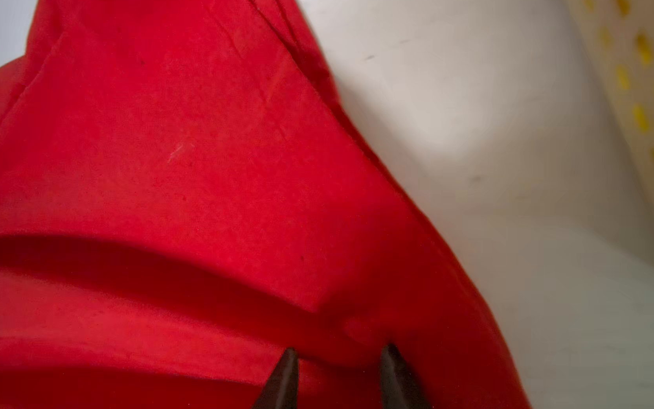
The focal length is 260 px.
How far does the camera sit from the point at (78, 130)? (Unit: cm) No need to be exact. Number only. 15
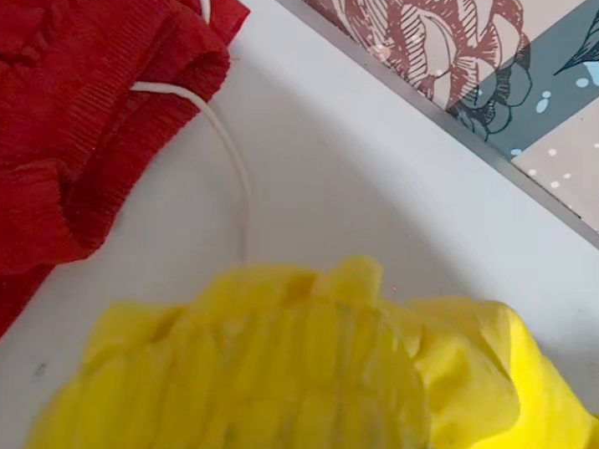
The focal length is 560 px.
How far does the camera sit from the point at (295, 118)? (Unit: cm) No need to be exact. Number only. 39
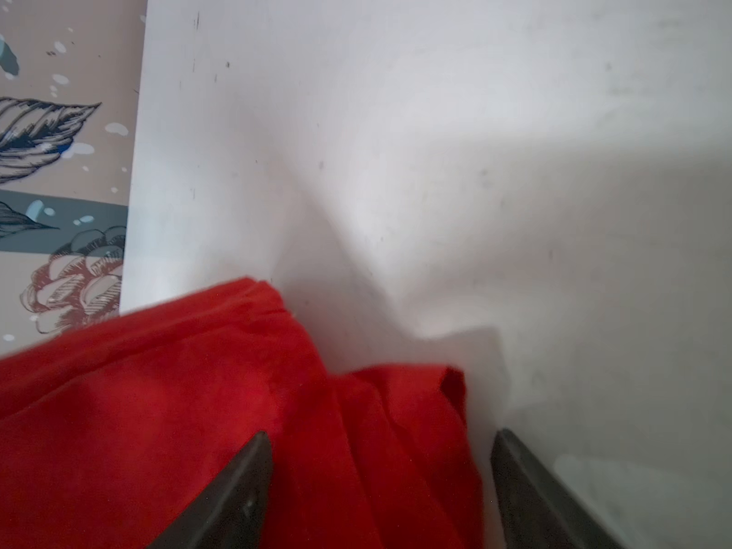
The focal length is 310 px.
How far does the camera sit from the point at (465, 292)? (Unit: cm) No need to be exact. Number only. 10
